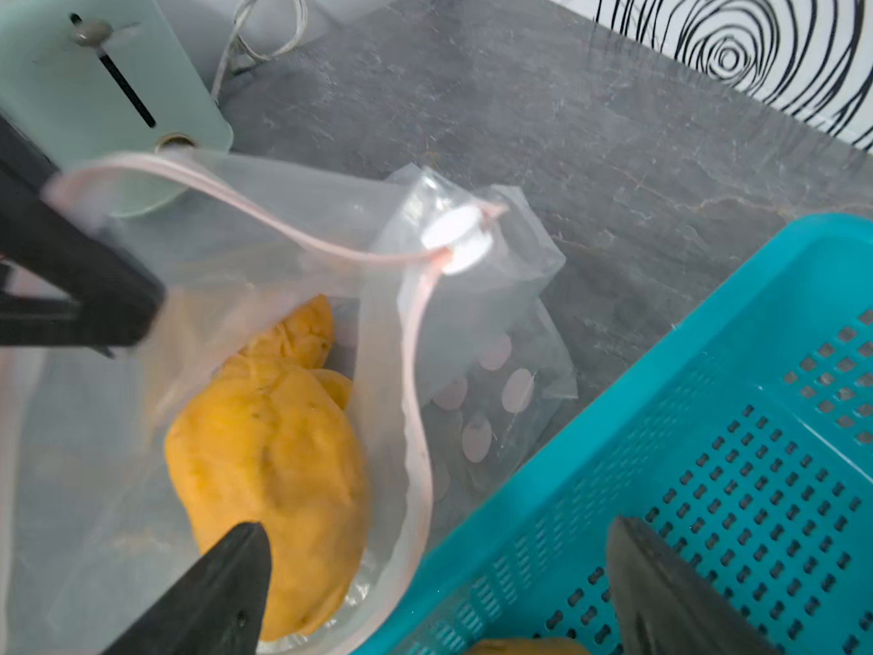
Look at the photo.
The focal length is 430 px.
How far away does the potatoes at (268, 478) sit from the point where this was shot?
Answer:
132 millimetres
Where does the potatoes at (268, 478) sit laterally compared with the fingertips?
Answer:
left: 53 millimetres
